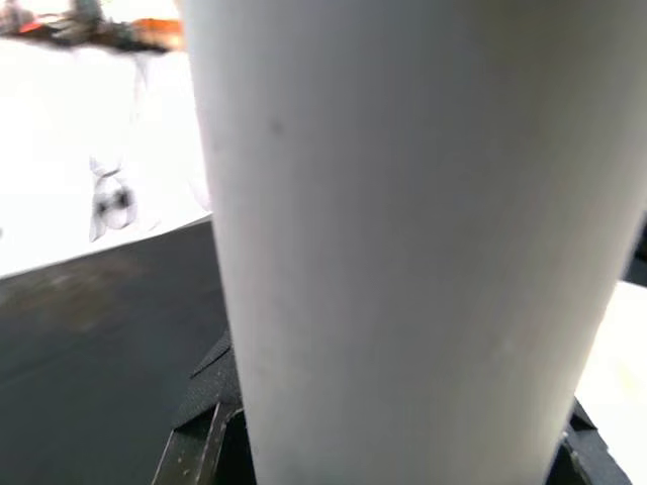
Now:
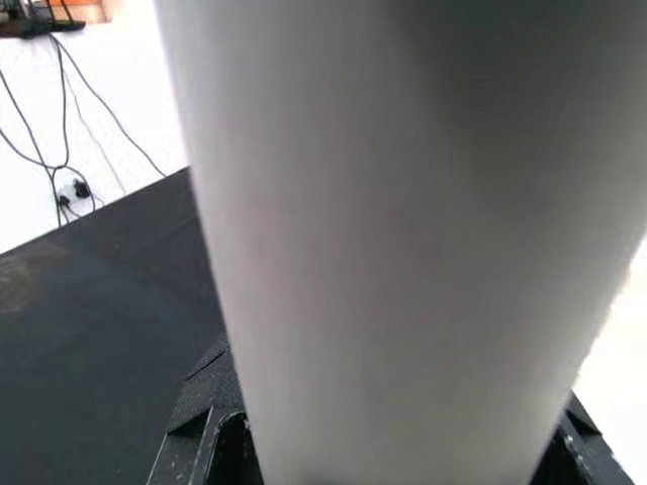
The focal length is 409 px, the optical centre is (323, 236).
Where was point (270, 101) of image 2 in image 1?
out of view
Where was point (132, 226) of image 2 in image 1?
hidden
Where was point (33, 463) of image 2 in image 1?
out of view
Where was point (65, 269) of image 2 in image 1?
[152, 298]
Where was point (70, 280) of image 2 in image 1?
[158, 313]
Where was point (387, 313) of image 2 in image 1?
out of view
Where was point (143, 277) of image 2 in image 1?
hidden
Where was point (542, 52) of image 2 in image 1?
out of view
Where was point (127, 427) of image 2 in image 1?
out of view
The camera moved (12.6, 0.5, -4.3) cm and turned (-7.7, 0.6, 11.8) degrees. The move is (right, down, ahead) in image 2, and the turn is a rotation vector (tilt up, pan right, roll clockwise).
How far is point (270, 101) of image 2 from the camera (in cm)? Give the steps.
Same point in image 1: out of view, so can't triangulate
Depth by eye ≈ 4.2 cm
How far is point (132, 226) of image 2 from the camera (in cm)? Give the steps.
Same point in image 1: hidden, so can't triangulate
Depth by eye ≈ 54.1 cm
